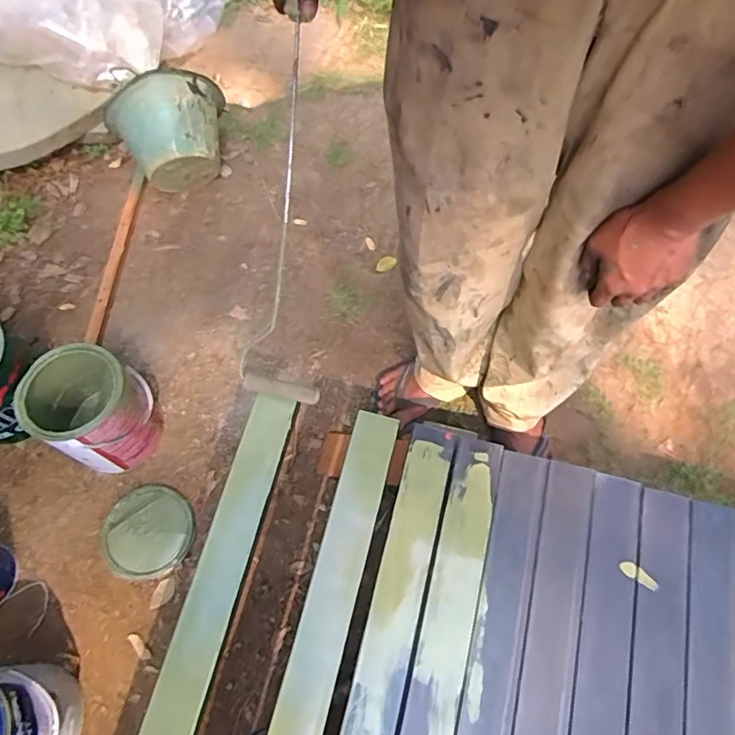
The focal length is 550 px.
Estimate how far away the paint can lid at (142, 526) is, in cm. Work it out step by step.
Opposite edges: (148, 484), (148, 580)
Physical span: about 16.8 cm
Span in the image = 580 - 484 = 96 px
Distance from the camera = focal length * physical span / span in the image = 550 * 16.8 / 96 = 96.2 cm
